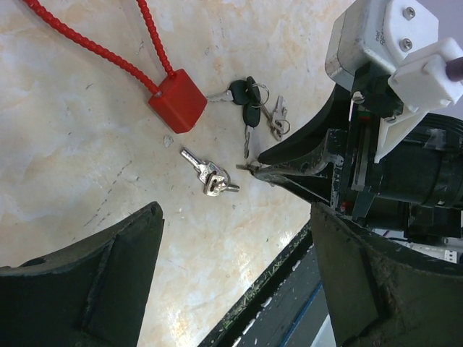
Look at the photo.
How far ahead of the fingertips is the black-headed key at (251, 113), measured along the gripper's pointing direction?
Roughly 13.3 centimetres
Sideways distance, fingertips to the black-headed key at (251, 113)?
1.3 centimetres right
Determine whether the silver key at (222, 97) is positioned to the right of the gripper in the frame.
No
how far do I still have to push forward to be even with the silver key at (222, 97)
Roughly 12.4 centimetres
